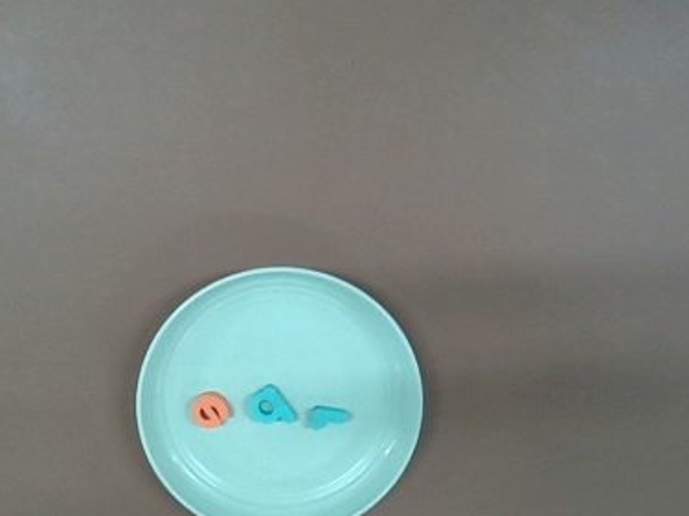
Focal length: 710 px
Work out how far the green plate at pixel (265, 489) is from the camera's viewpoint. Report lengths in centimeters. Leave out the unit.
51.3

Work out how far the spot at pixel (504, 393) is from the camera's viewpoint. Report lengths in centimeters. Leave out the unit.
52.7

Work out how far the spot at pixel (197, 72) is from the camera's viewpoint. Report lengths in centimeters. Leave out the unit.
47.6

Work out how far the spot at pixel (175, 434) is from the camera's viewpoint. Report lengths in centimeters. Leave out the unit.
50.0

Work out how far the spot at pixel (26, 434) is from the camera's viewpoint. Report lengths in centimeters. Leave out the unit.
49.8

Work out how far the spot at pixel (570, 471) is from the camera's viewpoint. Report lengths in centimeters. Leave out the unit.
54.0

